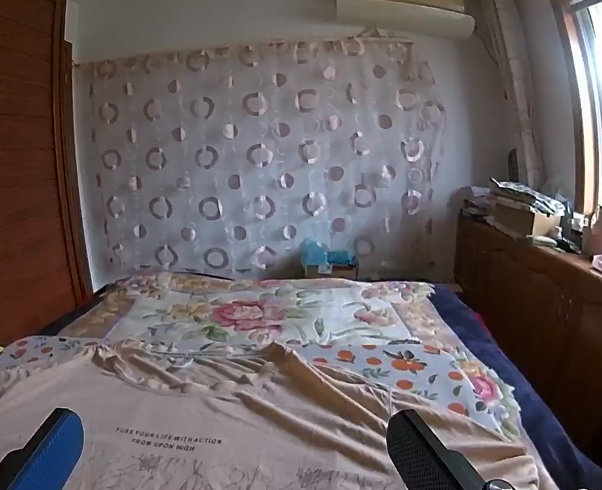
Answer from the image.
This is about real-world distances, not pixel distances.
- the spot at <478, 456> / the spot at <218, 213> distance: 196.1 cm
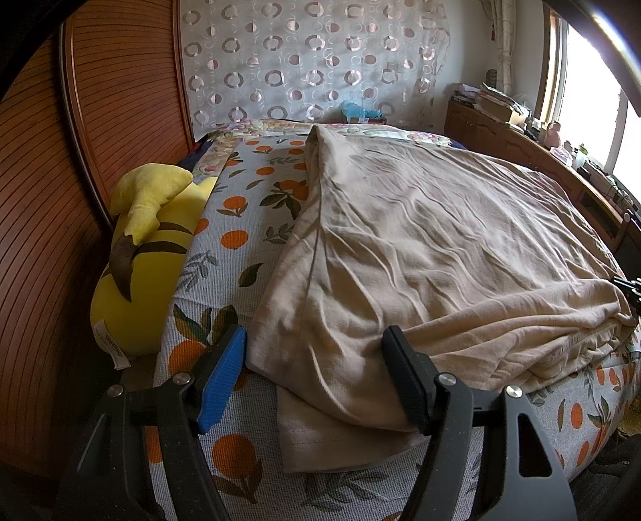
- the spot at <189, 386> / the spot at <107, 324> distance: 26.8 cm
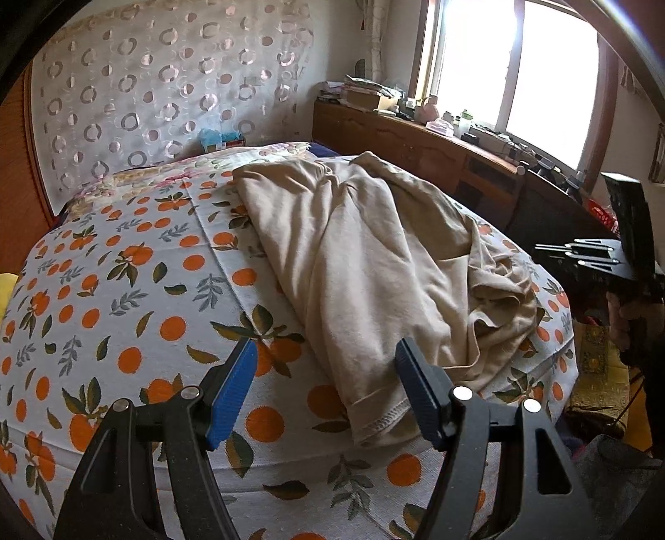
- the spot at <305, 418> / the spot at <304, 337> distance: 5.3 cm
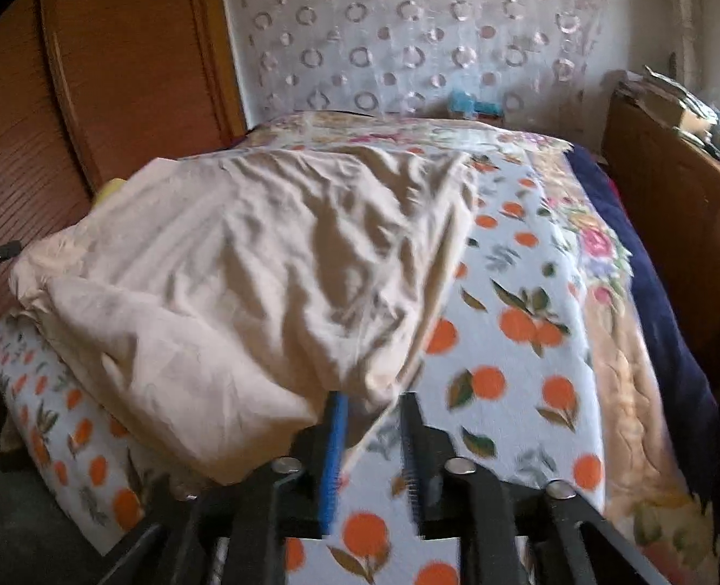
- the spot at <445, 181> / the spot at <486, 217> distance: 6.5 cm
